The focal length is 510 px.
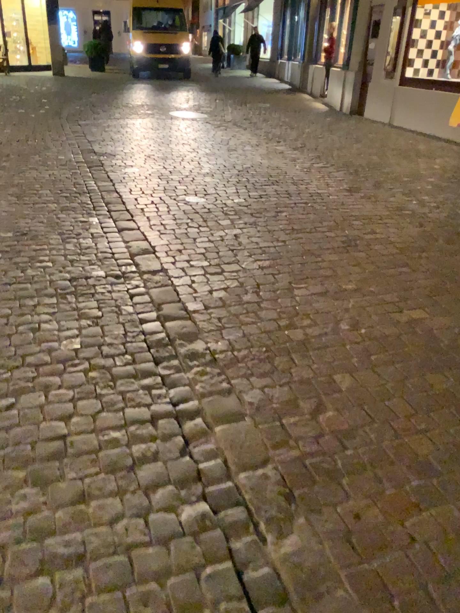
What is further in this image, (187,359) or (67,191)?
(67,191)

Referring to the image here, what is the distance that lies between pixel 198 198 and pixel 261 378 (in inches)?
107

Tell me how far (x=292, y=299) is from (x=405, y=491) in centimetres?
137

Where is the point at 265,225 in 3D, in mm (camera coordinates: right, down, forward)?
(293, -593, 4020)

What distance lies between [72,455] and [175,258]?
1798 millimetres

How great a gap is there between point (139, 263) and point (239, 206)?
151 centimetres

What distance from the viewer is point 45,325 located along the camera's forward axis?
8.09ft

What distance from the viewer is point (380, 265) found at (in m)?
3.36

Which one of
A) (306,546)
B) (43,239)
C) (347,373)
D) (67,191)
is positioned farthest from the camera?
(67,191)

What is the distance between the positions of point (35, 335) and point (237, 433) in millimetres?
1113

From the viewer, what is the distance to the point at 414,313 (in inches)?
108

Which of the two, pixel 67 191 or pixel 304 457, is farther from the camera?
pixel 67 191

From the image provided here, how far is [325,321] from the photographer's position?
264 centimetres

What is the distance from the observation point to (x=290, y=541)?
1475 millimetres

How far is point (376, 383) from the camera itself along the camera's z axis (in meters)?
2.18

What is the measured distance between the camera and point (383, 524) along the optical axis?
5.03 ft

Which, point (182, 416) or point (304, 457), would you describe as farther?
point (182, 416)

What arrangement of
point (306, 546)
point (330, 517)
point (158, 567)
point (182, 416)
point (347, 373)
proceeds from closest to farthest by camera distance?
point (158, 567), point (306, 546), point (330, 517), point (182, 416), point (347, 373)

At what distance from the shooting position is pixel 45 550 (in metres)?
1.38

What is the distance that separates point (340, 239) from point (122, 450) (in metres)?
2.56

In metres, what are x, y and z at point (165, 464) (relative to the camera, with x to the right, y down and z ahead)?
(-0.22, 0.56, 1.72)

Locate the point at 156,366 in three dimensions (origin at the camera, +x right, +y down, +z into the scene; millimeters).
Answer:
(-323, 293, 2232)

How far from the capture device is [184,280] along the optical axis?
3.03m
